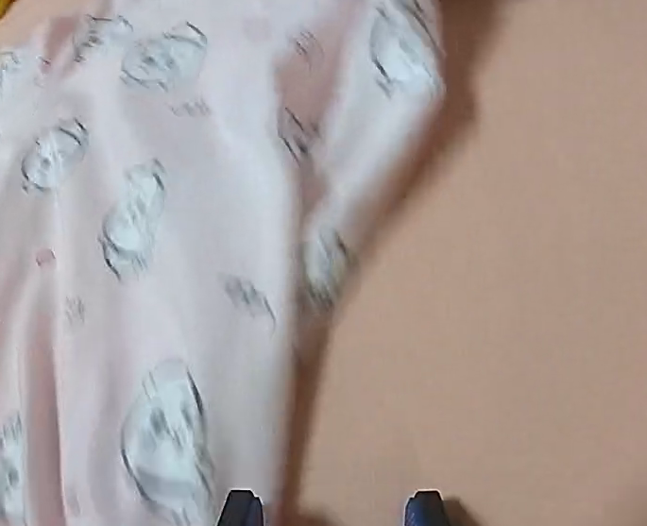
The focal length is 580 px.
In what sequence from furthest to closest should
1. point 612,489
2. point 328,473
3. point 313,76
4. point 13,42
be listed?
point 13,42, point 313,76, point 328,473, point 612,489

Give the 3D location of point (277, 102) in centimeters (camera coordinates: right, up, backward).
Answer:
(-1.6, 5.7, -20.2)

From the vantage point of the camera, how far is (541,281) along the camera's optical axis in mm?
145

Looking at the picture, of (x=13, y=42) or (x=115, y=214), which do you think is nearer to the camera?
(x=115, y=214)

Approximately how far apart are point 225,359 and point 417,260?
59 mm

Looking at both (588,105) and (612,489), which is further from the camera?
(588,105)

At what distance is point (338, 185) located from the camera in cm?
17.7

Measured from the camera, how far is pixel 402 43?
0.177 meters

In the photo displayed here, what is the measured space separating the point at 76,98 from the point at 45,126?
2.4 cm

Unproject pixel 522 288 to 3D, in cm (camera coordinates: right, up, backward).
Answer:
(5.1, -0.5, -14.6)

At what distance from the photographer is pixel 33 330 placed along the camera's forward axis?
0.678 ft

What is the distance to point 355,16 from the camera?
0.208 m

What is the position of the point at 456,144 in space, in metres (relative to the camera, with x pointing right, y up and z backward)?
(0.040, 0.037, -0.175)

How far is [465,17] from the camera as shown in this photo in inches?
7.95

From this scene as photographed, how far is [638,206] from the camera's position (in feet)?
0.474

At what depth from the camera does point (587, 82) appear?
170 mm

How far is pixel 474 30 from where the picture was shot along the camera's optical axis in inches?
7.76

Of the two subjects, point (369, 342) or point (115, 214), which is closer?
point (369, 342)

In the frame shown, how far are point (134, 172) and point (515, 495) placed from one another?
17.9 centimetres

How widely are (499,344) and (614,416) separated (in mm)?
34

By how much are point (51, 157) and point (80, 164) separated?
0.034 m

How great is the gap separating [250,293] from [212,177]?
2.08 inches

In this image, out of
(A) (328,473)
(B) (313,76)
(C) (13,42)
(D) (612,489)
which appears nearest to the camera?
(D) (612,489)
